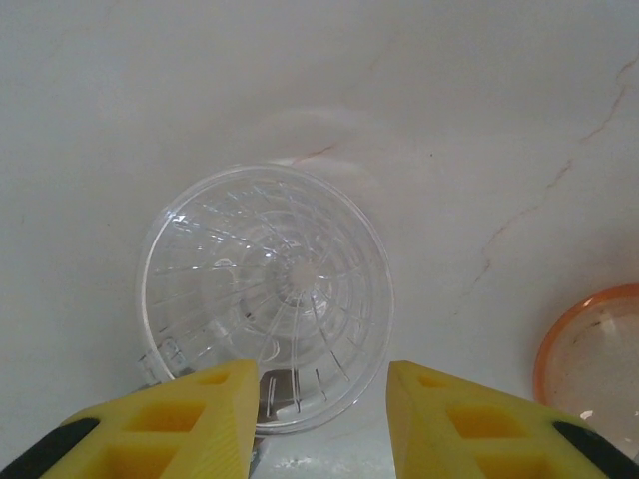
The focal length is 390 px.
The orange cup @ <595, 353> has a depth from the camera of 0.20 m.
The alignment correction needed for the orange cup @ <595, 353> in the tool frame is 0.14 m to the right and 0.07 m down.
